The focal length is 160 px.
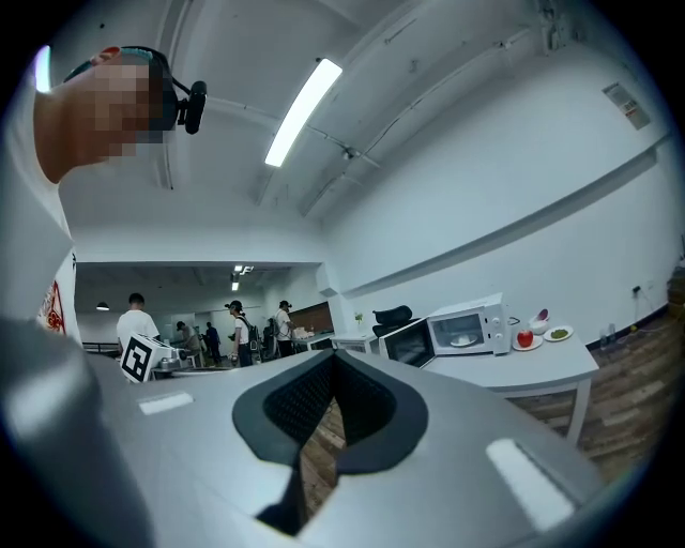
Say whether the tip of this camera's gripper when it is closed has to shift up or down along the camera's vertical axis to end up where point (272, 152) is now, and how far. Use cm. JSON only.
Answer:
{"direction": "up", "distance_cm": 130.8}

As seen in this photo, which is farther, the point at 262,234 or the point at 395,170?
the point at 262,234

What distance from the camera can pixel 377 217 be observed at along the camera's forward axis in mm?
2308

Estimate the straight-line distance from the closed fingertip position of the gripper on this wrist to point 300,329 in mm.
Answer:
3643

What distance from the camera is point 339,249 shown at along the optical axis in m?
2.976

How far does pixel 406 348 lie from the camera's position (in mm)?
750

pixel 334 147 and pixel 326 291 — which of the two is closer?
pixel 334 147

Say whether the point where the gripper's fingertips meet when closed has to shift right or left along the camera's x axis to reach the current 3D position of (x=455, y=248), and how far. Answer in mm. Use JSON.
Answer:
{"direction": "right", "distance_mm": 1253}

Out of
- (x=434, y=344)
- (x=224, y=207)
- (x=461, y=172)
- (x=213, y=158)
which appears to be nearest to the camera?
(x=434, y=344)

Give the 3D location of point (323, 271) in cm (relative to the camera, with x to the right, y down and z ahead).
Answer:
(-30.8, 1.3, 309.7)

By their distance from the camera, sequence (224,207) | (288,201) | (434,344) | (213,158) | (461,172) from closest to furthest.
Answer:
1. (434,344)
2. (461,172)
3. (213,158)
4. (224,207)
5. (288,201)

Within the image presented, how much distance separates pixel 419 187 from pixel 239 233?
8.770 ft

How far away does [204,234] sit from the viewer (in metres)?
1.958

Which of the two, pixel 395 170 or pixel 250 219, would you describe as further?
pixel 250 219

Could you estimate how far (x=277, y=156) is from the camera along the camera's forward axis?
58.63 inches

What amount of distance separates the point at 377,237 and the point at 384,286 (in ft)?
2.493

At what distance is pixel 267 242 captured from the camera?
253.8 centimetres

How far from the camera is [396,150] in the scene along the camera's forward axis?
195.1cm

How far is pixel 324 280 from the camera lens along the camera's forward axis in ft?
10.031

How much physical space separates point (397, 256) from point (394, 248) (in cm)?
11.4

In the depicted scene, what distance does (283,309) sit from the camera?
304.4cm

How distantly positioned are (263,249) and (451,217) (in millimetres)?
2640

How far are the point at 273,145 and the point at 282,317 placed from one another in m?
2.769

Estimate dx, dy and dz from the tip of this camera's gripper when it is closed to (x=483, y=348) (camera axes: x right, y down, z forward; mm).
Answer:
(724, 336, 496)

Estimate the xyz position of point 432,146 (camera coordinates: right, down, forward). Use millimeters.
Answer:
(1167, -1561, 1557)

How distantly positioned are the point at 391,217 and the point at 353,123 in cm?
137.4

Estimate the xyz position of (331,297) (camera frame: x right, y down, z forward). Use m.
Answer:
(-0.167, 0.520, 3.145)
